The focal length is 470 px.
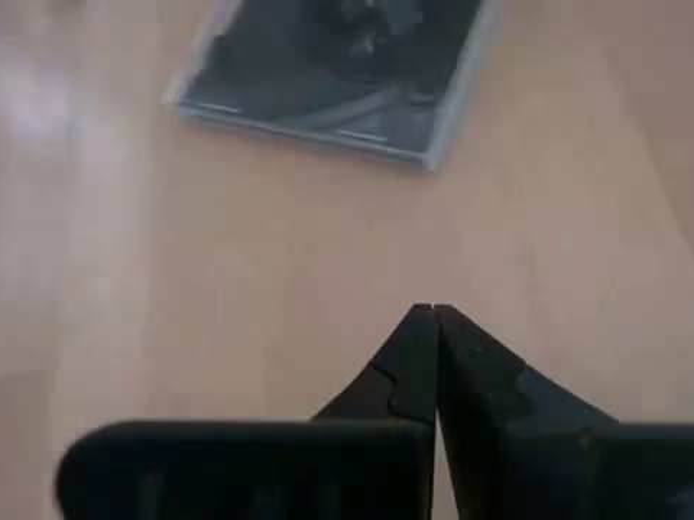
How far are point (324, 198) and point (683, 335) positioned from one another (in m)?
0.122

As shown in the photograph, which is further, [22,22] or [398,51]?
[22,22]

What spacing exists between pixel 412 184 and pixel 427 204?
0.033 ft

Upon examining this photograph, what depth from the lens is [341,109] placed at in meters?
0.187

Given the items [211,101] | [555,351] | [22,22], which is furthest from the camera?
[22,22]

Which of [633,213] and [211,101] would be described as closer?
[633,213]

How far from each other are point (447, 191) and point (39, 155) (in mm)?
211

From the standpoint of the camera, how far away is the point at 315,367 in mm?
154

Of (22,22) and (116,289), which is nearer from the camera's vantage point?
(116,289)

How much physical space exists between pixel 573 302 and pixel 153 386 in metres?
0.146

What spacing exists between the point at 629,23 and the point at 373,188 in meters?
0.107

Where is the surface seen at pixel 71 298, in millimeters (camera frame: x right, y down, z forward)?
(-114, 16, 204)

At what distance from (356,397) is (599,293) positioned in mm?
97

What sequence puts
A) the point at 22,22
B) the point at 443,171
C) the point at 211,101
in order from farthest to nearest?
1. the point at 22,22
2. the point at 211,101
3. the point at 443,171

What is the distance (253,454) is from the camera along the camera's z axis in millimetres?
35

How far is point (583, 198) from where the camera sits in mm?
140

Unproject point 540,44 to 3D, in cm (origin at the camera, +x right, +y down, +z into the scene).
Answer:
(7.1, -8.0, 16.5)

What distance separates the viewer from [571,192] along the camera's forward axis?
0.467ft

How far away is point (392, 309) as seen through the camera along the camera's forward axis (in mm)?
151

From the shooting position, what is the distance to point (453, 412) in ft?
0.277

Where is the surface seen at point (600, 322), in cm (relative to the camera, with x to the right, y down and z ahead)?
(7.2, 1.8, 12.7)

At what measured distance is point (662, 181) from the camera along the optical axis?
133 mm

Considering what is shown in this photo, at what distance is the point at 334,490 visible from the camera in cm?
3.5
